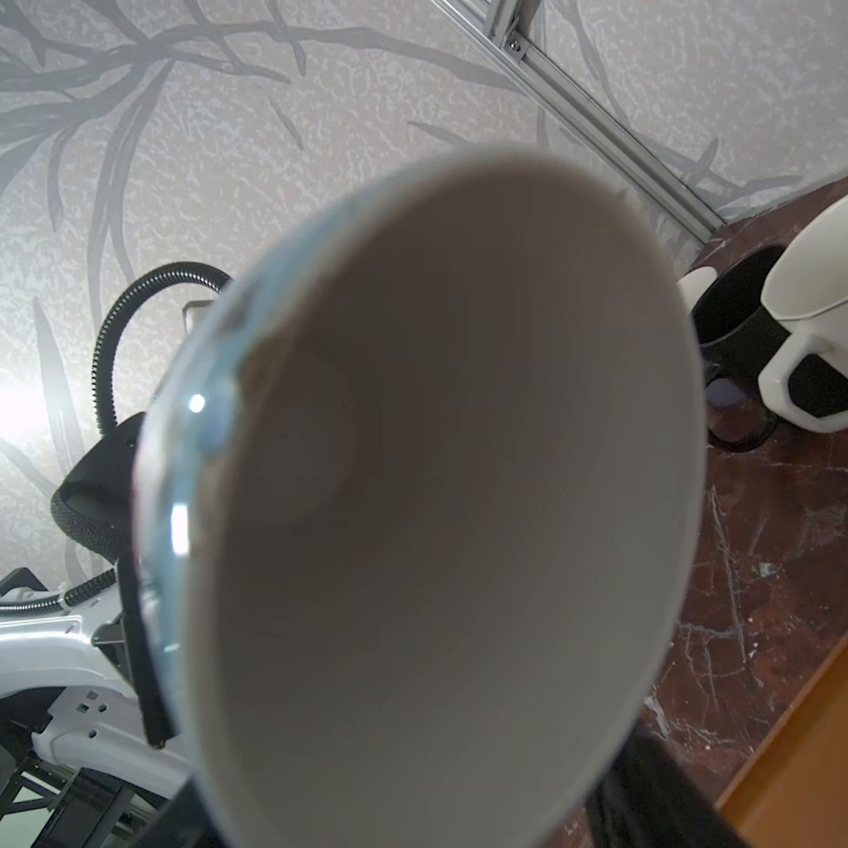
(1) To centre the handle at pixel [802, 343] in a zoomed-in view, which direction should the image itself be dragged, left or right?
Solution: left
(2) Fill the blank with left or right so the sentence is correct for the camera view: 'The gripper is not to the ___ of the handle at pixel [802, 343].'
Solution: right
